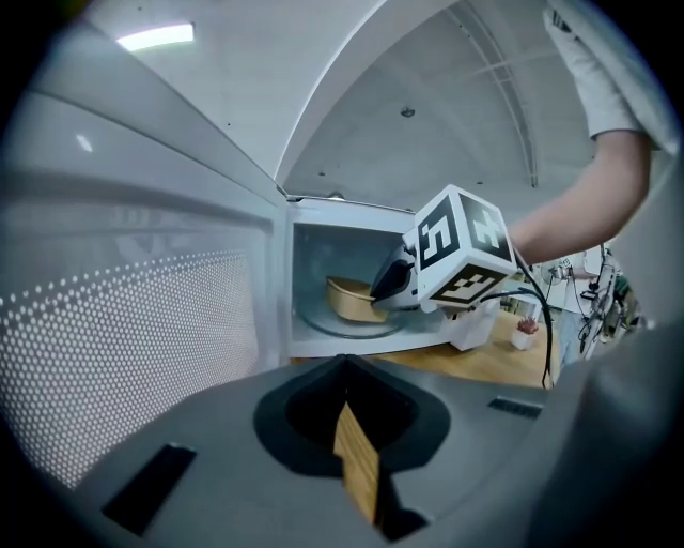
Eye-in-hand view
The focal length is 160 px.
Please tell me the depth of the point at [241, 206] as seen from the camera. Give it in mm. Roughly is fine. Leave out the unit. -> 89
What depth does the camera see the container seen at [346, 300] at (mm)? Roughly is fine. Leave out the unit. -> 261
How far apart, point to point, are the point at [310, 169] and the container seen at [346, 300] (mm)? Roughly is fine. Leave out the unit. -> 4879
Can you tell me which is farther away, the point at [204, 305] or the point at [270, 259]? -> point at [270, 259]
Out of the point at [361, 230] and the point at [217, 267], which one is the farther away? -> point at [361, 230]
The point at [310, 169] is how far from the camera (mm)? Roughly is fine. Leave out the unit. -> 4015
